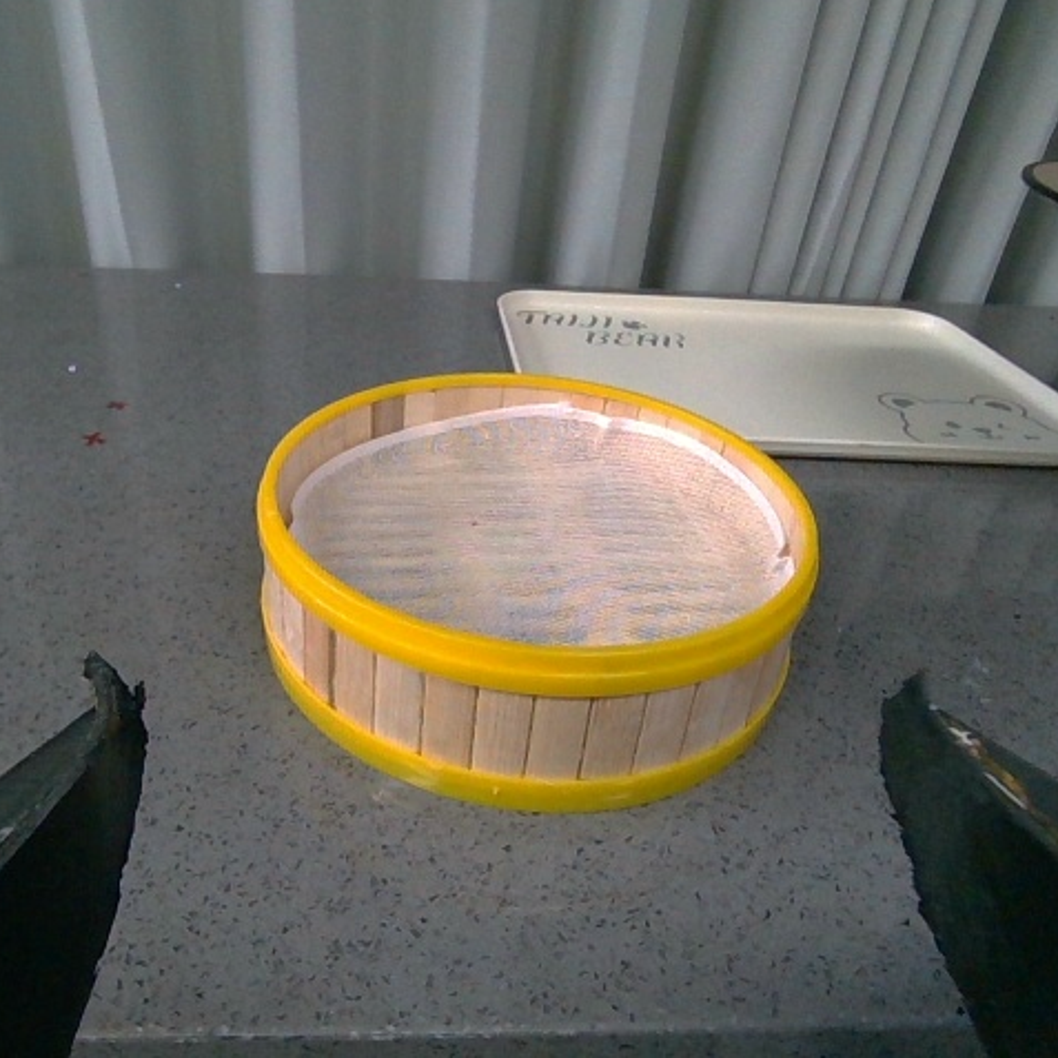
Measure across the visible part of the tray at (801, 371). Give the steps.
Actual size ≈ 38.8 cm
Edge pixels: (512, 365), (1057, 392)
Apparent size = √((1057 − 512)² + (392 − 365)²) = 546 px
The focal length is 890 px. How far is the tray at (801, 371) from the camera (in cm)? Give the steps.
Depth = focal length × actual size ÷ apparent size = 890 × 38.8 ÷ 546 = 63.2 cm
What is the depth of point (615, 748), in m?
0.28
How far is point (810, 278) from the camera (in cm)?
77.1
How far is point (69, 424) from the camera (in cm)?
52.6
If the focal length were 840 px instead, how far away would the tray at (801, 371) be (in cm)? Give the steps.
Depth = focal length × actual size ÷ apparent size = 840 × 38.8 ÷ 546 = 59.7 cm
